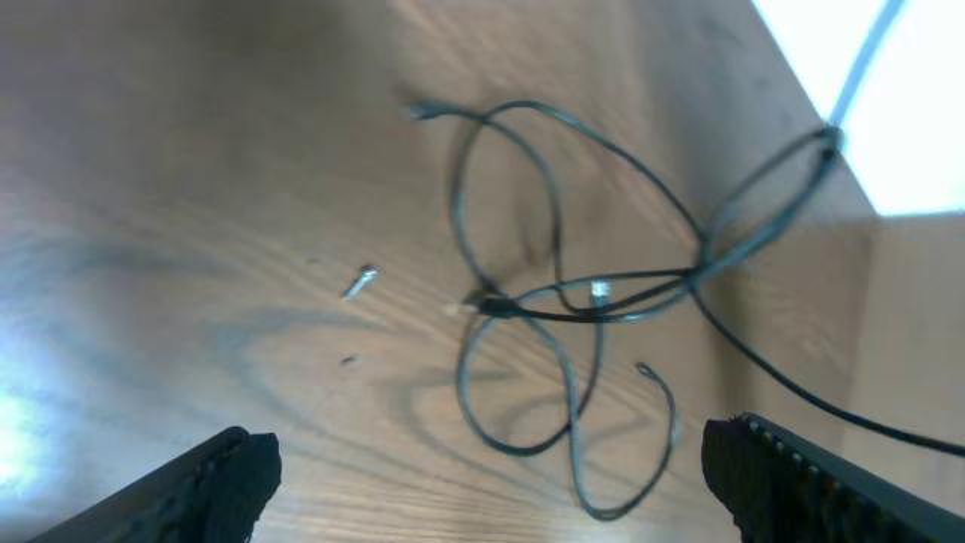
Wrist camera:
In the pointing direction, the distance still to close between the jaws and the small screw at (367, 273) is 20.1 cm.
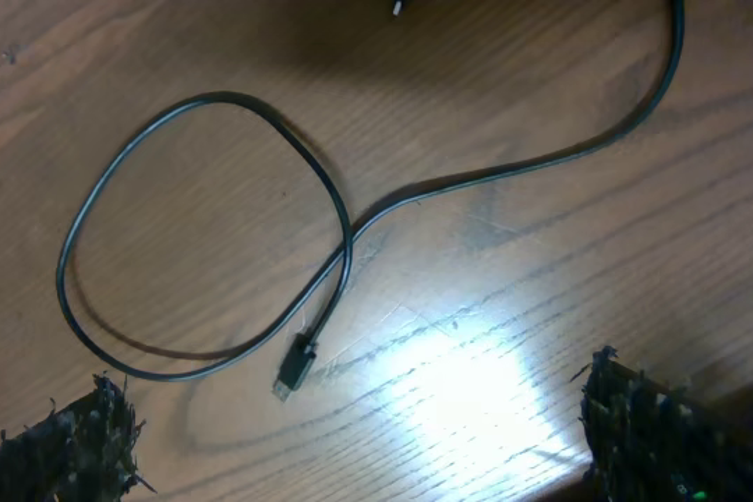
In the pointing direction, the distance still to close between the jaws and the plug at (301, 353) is 14.9 cm.
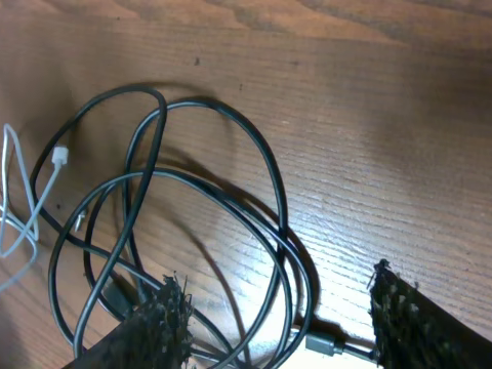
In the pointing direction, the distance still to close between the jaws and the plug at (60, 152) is 18.6 cm.
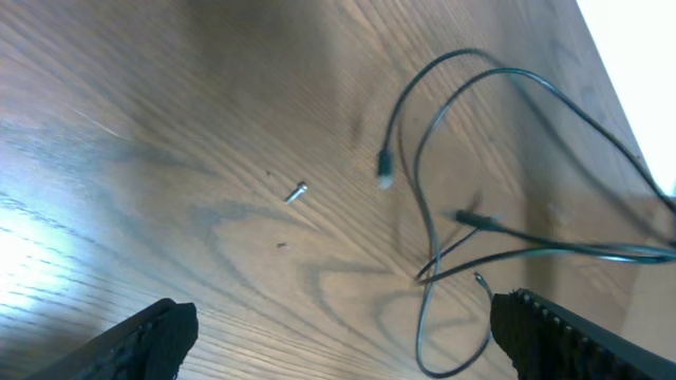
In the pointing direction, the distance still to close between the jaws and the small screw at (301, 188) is 20.5 cm.
